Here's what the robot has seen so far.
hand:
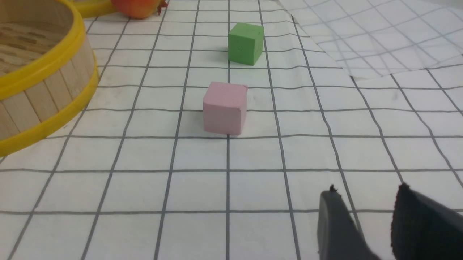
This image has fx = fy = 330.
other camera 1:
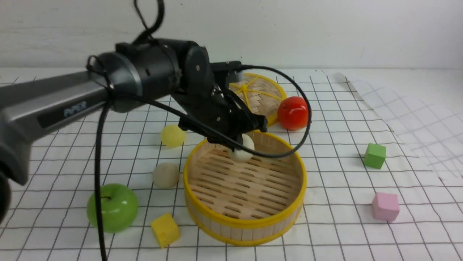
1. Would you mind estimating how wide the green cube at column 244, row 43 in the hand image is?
0.043 m
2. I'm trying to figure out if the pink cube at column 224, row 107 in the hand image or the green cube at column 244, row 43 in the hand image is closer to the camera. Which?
the pink cube
